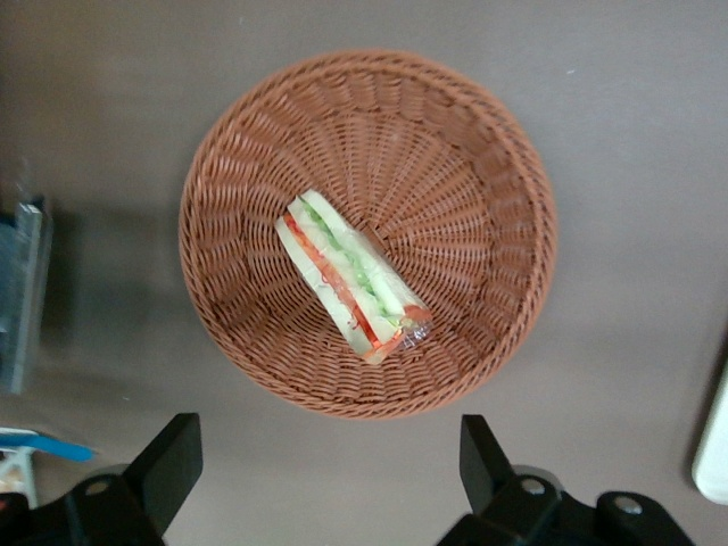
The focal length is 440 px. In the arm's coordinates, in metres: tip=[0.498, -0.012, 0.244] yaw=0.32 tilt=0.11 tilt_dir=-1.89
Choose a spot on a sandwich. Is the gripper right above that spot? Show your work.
Sandwich: at (354, 278)
Going straight down, the gripper lands at: (360, 307)
Gap right in the image ≈ -0.005 m
Gap up in the image ≈ 0.015 m
Image right, in the arm's axes = (cos(yaw), sin(yaw)) = (cos(0.32), sin(0.32)) = (0.949, 0.315)
Image up, in the arm's axes = (-sin(yaw), cos(yaw)) = (-0.315, 0.949)
Move = gap right × image right + gap up × image up = -0.005 × (0.949, 0.315) + 0.015 × (-0.315, 0.949) = (-0.009, 0.013) m
Target = tip + move = (0.498, -0.012) + (-0.009, 0.013) = (0.489, 0.001) m
Length of the move = √((-0.009)² + 0.013²) = 0.016 m
Lined up (within 0.02 m)? 0.016 < 0.02, so yes
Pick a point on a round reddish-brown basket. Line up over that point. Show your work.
Round reddish-brown basket: at (478, 172)
Going straight down, the gripper lands at: (360, 307)
Gap right in the image ≈ 0.089 m
Gap up in the image ≈ 0.085 m
Image right, in the arm's axes = (cos(yaw), sin(yaw)) = (cos(0.32), sin(0.32)) = (0.949, 0.315)
Image up, in the arm's axes = (-sin(yaw), cos(yaw)) = (-0.315, 0.949)
Move = gap right × image right + gap up × image up = 0.089 × (0.949, 0.315) + 0.085 × (-0.315, 0.949) = (0.058, 0.109) m
Target = tip + move = (0.498, -0.012) + (0.058, 0.109) = (0.556, 0.097) m
Length of the move = √(0.058² + 0.109²) = 0.123 m
Lined up before moving (within 0.02 m)? 0.123 ≥ 0.02, so no
